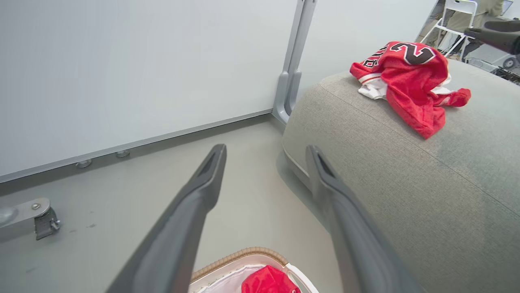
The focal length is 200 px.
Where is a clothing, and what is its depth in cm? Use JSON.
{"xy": [408, 65], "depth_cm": 35.5}
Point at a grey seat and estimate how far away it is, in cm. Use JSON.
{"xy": [436, 185], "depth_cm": 30.9}
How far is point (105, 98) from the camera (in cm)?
45.4
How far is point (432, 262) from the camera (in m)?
0.324
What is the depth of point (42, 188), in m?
0.489
